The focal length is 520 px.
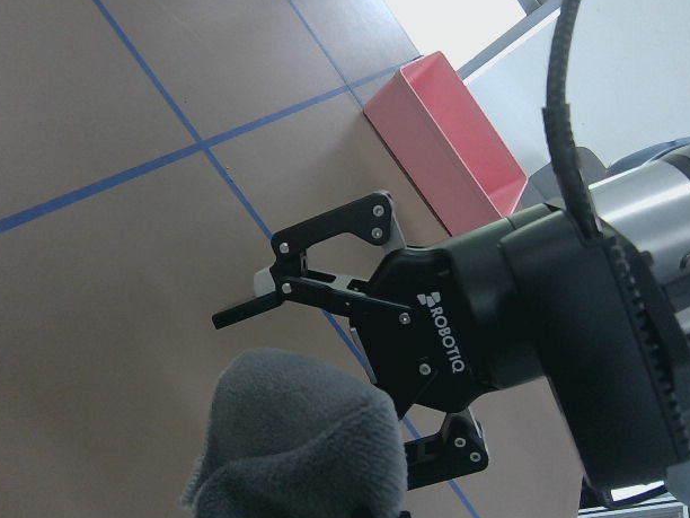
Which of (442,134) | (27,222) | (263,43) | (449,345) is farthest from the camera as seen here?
(442,134)

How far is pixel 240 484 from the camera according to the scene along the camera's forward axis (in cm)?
17.0

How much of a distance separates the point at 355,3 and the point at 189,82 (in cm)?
59.1

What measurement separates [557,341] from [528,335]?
0.022 m

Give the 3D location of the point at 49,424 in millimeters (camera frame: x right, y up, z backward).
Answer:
(-221, -124, -390)

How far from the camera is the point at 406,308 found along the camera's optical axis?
8.41 inches

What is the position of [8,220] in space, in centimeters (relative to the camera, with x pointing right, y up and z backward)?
(-27.8, 3.2, -43.1)

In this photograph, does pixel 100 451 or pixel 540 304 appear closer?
pixel 540 304

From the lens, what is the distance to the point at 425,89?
3.574ft

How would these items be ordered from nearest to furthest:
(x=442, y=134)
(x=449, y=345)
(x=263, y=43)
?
(x=449, y=345)
(x=263, y=43)
(x=442, y=134)

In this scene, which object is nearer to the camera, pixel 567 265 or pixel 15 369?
pixel 567 265

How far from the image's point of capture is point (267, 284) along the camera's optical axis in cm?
22.8

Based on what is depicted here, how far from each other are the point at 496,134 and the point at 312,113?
17.43 inches

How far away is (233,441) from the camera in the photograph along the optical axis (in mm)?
185

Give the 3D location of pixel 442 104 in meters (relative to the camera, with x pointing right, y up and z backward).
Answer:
(0.202, 0.320, -1.089)

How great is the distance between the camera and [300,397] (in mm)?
179

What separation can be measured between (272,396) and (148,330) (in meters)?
0.330

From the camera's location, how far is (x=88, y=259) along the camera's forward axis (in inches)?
18.35

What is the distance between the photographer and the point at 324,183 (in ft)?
2.494

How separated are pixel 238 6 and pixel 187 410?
2.022 feet

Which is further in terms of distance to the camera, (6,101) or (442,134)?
(442,134)

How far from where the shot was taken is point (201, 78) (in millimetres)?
671

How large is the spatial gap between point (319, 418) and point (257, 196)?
0.510 meters
